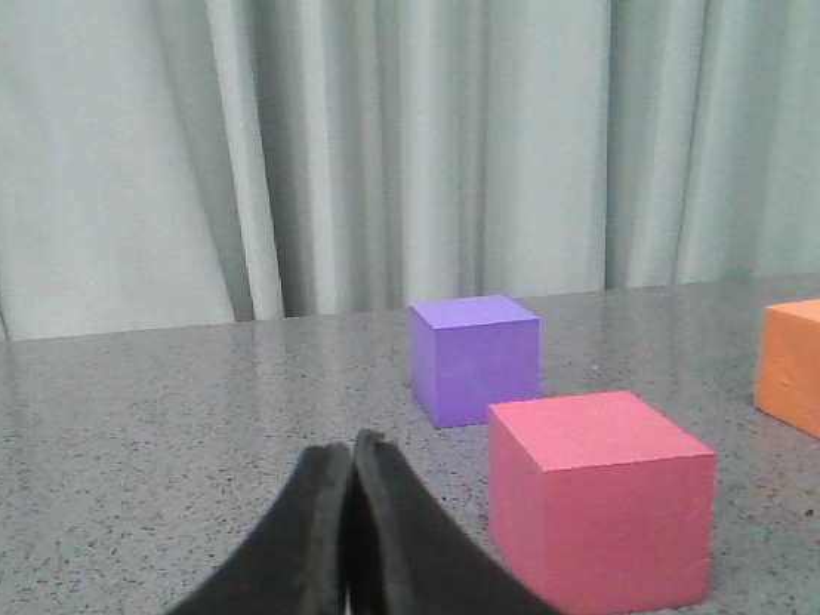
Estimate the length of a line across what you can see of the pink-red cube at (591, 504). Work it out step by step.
Real size ≈ 8.3 cm
Edge pixels: (489, 504), (711, 504)
Size in pixels = 711 - 489 = 222 px
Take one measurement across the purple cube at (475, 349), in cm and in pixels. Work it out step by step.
Real size ≈ 7.8 cm
Edge pixels: (474, 297), (477, 423)
Size in pixels = √((477 - 474)² + (423 - 297)²) = 126 px
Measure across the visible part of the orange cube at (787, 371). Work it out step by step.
Real size ≈ 6.4 cm
Edge pixels: (787, 303), (787, 423)
Size in pixels = 423 - 303 = 120 px
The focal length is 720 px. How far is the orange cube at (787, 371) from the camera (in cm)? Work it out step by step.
Distance = focal length · real size / size in pixels = 720 · 6.4 / 120 = 38.4 cm
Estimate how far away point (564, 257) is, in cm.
68.5
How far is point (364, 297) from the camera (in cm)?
69.6
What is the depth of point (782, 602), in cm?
25.5
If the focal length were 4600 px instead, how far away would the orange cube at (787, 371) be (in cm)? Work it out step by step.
Distance = focal length · real size / size in pixels = 4600 · 6.4 / 120 = 245.3 cm
